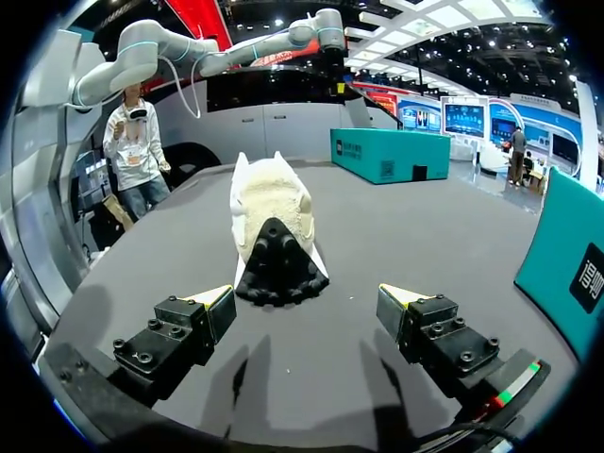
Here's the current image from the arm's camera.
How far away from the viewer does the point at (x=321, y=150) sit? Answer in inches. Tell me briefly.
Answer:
The depth of the point at (x=321, y=150) is 106.8 in.
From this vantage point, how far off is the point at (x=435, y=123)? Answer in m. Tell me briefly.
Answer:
Relative to the camera, the point at (x=435, y=123) sits at a depth of 4.771 m.
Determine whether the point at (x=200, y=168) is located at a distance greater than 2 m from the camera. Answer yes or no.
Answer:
yes
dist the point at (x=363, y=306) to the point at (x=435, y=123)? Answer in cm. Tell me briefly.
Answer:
The straight-line distance between the point at (x=363, y=306) and the point at (x=435, y=123) is 677.8 cm.
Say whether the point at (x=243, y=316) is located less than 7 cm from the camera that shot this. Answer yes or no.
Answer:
no
